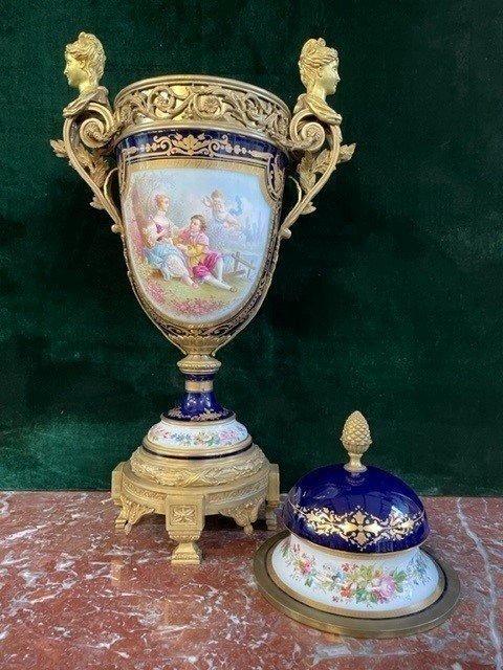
(1) Which is the closer of the two, the vase handle seen at x=314, y=130 or the white porcelain base of lid seen at x=356, y=579?
[A] the vase handle [B] the white porcelain base of lid
Solution: B
(2) Let me know the depth of the hand-painted scene panel seen at x=196, y=240.
[A] 79.6 cm [B] 54.3 cm
Solution: A
(3) Give the depth of the domed lid seen at x=355, y=503 relative to the camera.
[A] 299.8 cm [B] 144.8 cm [C] 70.0 cm [D] 620.5 cm
Solution: C
(4) I want to know how far pixel x=395, y=262 is from the camera.
[A] 99.9 cm [B] 23.9 cm [C] 204.2 cm [D] 48.8 cm
Solution: A
(5) Which is closer: pixel x=408, y=318, pixel x=188, y=454?
[A] pixel x=188, y=454 [B] pixel x=408, y=318
Solution: A
(6) Looking at this photo, what's the depth of pixel x=121, y=330?
[A] 101.3 cm [B] 148.2 cm [C] 69.3 cm [D] 47.4 cm
Solution: A
